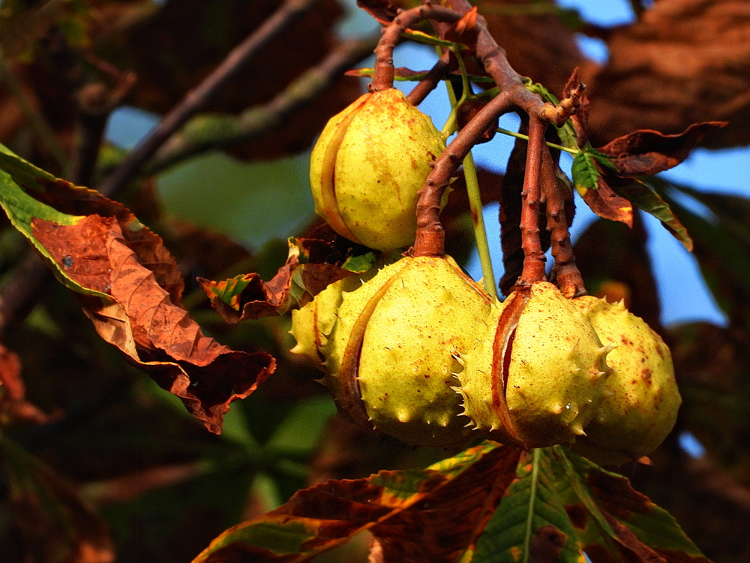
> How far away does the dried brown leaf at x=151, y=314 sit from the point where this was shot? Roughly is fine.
0.35 m
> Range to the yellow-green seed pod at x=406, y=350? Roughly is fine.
0.35 m
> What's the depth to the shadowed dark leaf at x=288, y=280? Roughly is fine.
0.36 m
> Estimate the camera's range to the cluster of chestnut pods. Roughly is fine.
0.35 m
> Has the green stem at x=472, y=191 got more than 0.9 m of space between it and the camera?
no
